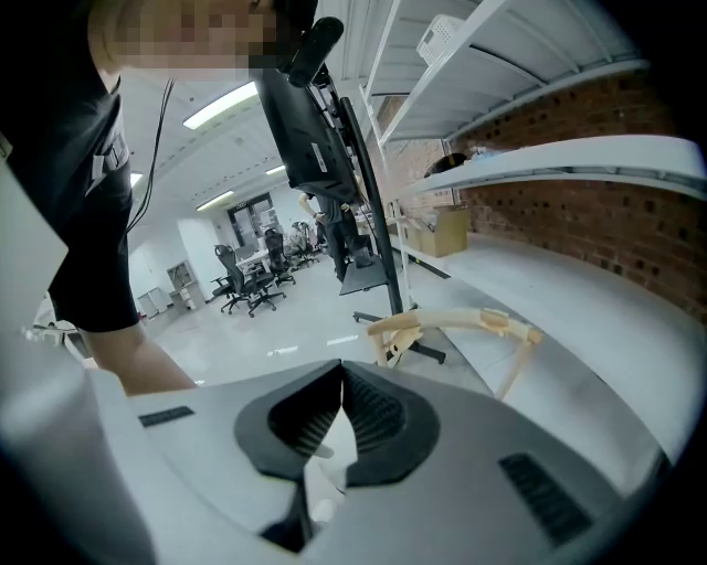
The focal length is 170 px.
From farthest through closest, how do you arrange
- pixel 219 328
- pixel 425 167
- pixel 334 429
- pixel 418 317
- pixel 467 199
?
pixel 219 328
pixel 425 167
pixel 467 199
pixel 334 429
pixel 418 317

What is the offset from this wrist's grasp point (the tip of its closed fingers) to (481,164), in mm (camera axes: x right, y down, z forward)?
(421, -408, 261)

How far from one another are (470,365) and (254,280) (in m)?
2.433

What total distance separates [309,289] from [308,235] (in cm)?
199.6

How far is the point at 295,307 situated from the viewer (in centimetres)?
216.8

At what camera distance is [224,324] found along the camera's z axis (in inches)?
86.75

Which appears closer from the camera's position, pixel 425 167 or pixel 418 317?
pixel 418 317

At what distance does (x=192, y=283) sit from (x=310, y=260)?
3.165m

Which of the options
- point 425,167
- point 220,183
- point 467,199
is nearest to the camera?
point 467,199

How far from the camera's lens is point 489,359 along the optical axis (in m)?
0.627

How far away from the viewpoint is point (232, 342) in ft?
5.622

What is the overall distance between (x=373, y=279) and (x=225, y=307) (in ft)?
11.093

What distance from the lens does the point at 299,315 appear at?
195.3 centimetres

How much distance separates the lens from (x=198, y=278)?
133.48 inches

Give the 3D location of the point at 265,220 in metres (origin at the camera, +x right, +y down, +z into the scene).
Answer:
(-2.415, -1.809, 4.574)

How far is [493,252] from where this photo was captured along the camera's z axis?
0.713m

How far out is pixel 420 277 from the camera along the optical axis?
1934mm

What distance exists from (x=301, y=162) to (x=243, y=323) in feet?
8.029

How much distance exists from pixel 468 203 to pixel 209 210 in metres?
5.880

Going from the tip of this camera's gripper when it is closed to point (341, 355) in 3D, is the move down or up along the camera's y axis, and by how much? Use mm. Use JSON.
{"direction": "down", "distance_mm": 519}

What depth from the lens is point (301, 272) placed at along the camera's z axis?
12.565 feet

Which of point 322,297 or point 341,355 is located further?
point 322,297

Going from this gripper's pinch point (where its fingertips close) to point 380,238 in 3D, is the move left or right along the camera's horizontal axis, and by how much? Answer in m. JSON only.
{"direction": "right", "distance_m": 0.167}

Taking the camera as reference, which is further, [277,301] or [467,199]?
[277,301]

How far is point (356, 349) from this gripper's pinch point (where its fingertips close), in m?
1.218

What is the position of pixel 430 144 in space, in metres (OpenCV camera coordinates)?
(0.866, -1.409, 1.330)

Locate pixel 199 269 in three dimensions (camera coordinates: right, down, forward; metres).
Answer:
(-3.735, -0.267, 3.440)
